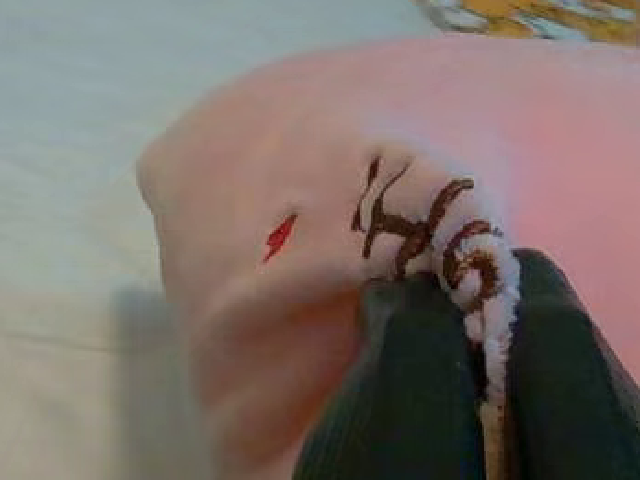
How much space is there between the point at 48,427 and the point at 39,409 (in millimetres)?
11

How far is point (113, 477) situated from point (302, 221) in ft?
0.798

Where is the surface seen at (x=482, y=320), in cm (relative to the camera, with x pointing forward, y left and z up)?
(7.3, -1.6, -0.8)

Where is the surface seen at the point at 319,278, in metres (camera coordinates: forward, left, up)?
(0.111, 0.000, -0.006)

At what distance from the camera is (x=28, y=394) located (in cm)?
35.2

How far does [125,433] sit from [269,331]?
0.809ft

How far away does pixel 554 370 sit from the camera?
6.6 cm

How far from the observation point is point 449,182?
8.7cm

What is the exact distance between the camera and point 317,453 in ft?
0.214

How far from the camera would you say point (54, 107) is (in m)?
0.564

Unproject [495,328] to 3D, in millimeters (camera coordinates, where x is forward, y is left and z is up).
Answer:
(71, -17, -8)

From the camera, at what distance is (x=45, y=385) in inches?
14.09

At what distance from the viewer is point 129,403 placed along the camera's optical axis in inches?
14.28

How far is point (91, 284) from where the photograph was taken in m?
0.421

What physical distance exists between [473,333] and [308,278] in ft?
0.145

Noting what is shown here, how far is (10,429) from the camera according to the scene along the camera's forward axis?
33.5 cm

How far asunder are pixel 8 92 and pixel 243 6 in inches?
14.12
